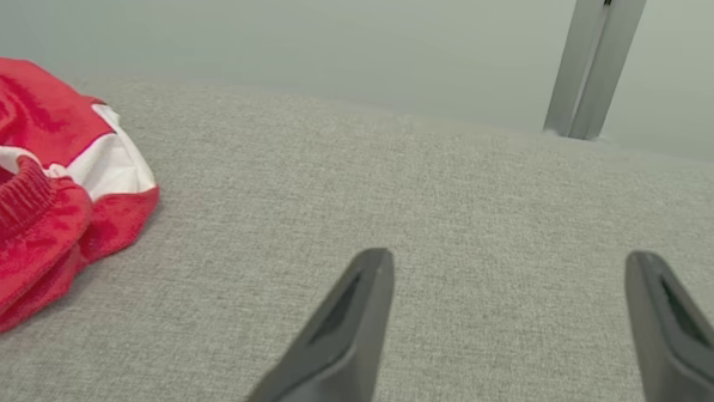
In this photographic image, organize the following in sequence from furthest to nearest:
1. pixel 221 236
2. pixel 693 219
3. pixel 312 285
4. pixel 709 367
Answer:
1. pixel 693 219
2. pixel 221 236
3. pixel 312 285
4. pixel 709 367

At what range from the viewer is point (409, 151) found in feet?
1.182

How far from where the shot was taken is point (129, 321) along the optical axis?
0.233 m

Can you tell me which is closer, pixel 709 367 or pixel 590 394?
pixel 709 367

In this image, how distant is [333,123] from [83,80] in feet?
0.549

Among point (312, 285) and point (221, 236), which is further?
point (221, 236)

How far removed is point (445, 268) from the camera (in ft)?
0.858

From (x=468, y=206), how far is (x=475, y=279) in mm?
60

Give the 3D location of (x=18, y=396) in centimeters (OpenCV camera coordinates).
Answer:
(-10.6, 6.3, 20.6)

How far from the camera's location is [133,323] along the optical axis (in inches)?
9.13

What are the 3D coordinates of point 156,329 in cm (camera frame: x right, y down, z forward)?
(-7.1, 4.7, 23.0)

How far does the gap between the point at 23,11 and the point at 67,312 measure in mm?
633

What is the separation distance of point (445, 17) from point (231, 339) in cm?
53.8

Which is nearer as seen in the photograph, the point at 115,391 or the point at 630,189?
the point at 115,391

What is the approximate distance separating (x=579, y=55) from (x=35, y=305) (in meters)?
0.614

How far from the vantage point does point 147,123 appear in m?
0.370

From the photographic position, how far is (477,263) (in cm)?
26.5

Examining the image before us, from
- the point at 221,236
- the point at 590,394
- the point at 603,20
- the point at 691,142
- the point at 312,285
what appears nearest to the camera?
the point at 590,394

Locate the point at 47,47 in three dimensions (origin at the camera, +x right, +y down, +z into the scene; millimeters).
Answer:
(-351, -177, 772)

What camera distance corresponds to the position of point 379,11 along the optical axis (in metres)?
0.682

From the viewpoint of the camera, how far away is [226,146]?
0.348 metres

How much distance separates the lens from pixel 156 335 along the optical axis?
22.7cm

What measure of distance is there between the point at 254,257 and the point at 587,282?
150 mm
